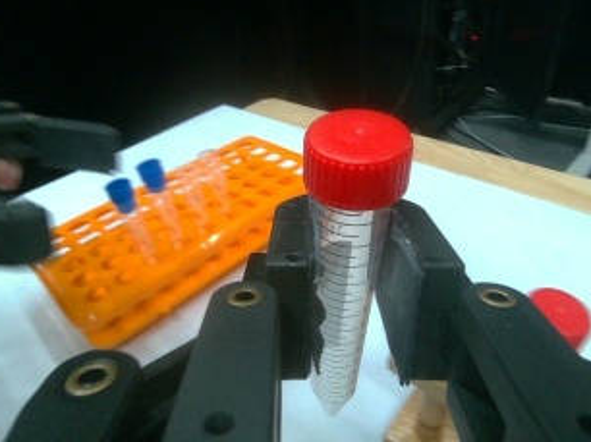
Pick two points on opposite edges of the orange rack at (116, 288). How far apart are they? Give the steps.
Real span ≈ 23.6 cm
Edges: (58, 304), (297, 154)
Apparent span = sqrt((297 - 58)^2 + (304 - 154)^2) = 282 px
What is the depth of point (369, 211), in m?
0.073
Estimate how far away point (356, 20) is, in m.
1.476
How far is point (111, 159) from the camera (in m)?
0.196
